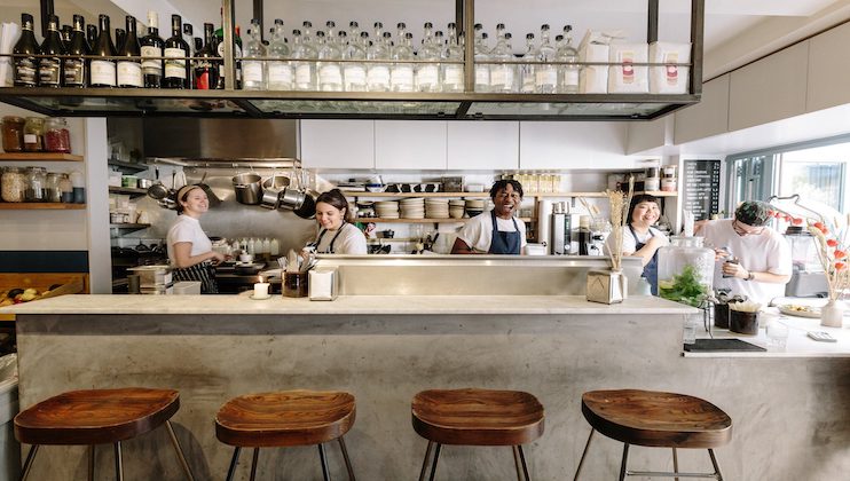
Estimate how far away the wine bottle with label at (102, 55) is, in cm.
184.2
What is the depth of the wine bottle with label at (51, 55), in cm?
186.8
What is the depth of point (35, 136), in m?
2.947
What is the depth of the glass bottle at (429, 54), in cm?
191.9
